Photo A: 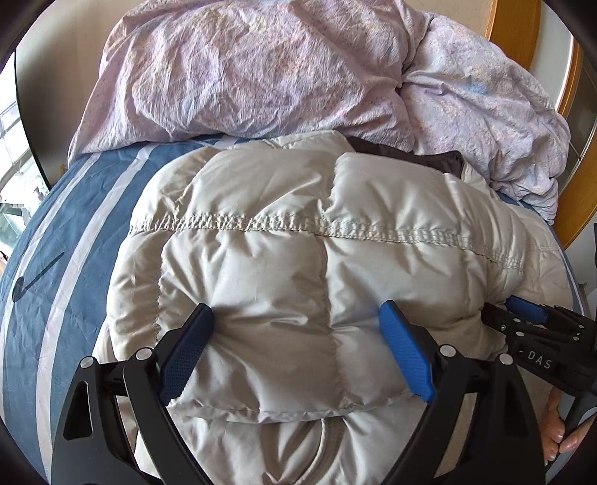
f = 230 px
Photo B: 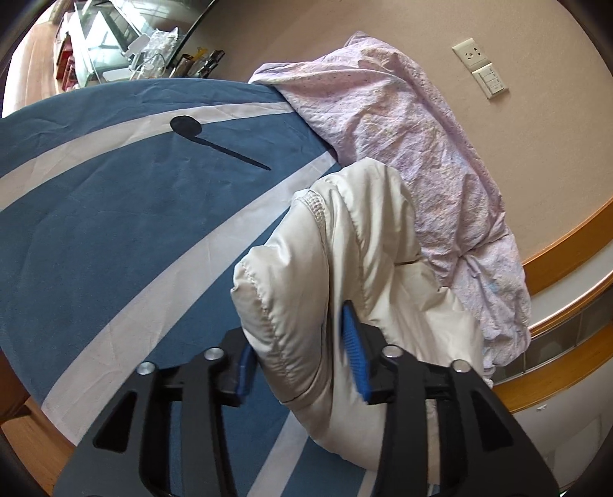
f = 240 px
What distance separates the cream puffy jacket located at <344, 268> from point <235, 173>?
15.3 cm
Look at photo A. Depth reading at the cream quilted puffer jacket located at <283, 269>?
10.9 cm
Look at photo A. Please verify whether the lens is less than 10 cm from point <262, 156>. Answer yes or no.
No
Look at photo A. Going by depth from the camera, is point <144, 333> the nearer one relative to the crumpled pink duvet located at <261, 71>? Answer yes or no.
Yes
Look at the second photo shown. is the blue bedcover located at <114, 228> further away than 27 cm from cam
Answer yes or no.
No
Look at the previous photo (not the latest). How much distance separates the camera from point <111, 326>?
9.3 cm
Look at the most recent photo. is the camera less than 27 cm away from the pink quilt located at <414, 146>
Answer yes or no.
No
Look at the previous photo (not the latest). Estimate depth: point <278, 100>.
24.2 cm
